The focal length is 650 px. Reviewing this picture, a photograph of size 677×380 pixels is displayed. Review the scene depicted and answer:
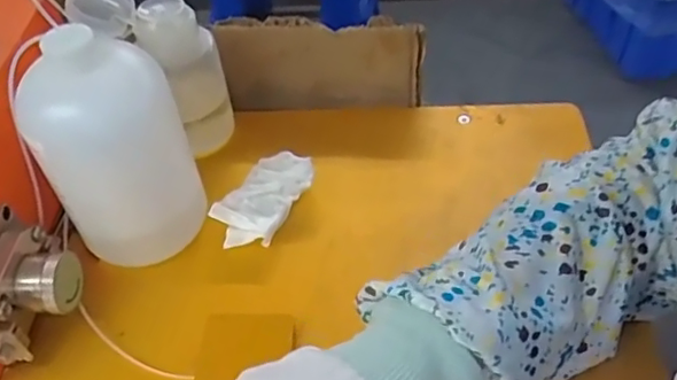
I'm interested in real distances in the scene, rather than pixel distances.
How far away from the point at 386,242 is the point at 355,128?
10.9 centimetres

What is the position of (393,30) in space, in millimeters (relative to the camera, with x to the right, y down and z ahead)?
(39, -115, 471)

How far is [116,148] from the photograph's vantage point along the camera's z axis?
13.66 inches

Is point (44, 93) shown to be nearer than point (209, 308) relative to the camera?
Yes

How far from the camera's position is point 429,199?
17.04 inches

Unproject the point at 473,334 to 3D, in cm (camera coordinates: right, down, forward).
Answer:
(5.3, 5.7, 25.9)

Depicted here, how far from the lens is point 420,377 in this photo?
25.2cm

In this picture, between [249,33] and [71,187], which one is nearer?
[71,187]

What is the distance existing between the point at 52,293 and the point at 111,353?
47mm

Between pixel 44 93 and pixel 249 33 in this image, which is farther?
pixel 249 33

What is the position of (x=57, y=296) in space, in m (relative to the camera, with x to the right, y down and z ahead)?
(-0.150, 0.057, 0.351)

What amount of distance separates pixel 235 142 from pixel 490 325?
264 mm

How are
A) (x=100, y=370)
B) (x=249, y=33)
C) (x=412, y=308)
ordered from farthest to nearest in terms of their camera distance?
(x=249, y=33)
(x=100, y=370)
(x=412, y=308)

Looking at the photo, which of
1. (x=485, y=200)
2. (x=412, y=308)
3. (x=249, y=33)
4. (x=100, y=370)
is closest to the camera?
(x=412, y=308)

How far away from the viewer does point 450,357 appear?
0.258 metres

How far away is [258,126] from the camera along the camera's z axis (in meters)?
0.485

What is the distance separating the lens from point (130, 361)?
14.26 inches

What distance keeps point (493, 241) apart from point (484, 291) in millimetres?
35

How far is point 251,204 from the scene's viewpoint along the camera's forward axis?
0.423 meters

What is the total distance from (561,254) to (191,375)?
0.203 m

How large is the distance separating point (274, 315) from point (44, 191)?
14.9 centimetres

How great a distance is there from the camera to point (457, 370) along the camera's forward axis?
259 mm

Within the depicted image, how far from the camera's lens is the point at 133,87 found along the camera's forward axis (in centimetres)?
34.4
